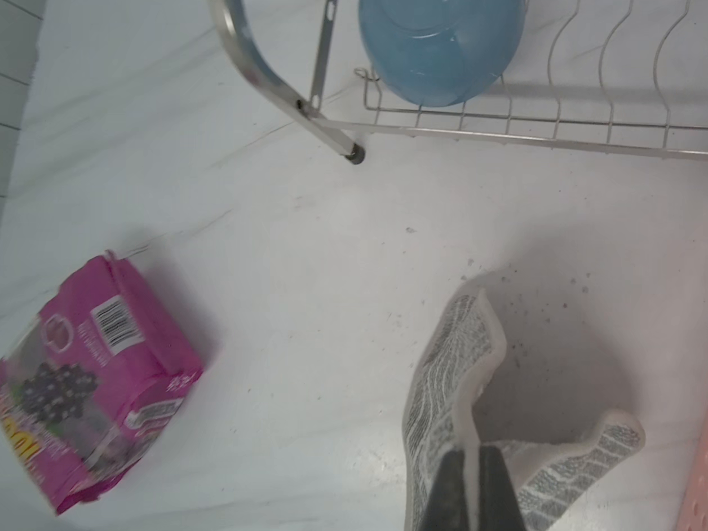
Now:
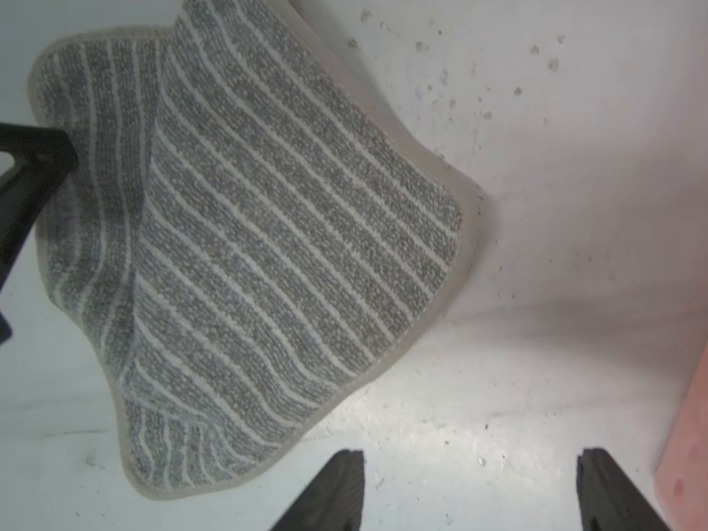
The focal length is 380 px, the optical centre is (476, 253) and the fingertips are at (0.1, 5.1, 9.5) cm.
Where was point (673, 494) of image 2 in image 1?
out of view
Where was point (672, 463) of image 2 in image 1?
out of view
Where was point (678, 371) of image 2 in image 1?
[680, 478]
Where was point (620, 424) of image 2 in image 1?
[646, 513]
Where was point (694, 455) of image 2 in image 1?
out of view
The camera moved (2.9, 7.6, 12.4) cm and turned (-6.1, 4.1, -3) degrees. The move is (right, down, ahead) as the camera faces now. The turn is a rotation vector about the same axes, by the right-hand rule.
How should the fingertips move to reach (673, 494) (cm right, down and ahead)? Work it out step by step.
In image 1: out of view, so can't triangulate
Estimated depth ~ 14.0 cm
Right of the camera ~ 7.3 cm
Down from the camera ~ 8.3 cm
From the fingertips = (right, down, depth) - fingertips = (7.3, 8.3, 14.0) - (0.1, 5.1, 9.5) = (7.2, 3.2, 4.5) cm
Between the fingers? no
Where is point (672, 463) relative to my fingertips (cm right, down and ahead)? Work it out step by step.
In image 1: out of view, so can't triangulate
Estimated depth ~ 14.9 cm
Right of the camera ~ 7.7 cm
Down from the camera ~ 7.7 cm
From the fingertips = (right, down, depth) - fingertips = (7.7, 7.7, 14.9) - (0.1, 5.1, 9.5) = (7.6, 2.6, 5.4) cm
Between the fingers? no
